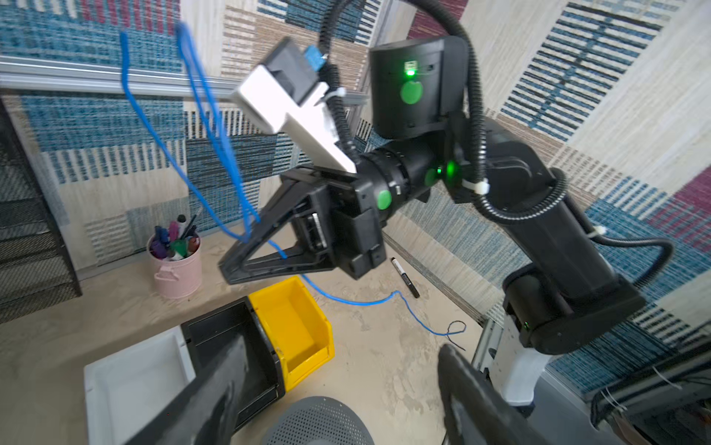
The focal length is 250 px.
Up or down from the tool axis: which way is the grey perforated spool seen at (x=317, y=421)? down
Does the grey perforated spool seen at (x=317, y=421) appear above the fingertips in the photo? no
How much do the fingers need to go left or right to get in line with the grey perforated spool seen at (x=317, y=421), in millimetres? left: 36 millimetres
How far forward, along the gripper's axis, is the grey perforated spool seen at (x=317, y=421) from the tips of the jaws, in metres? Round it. 0.16 metres
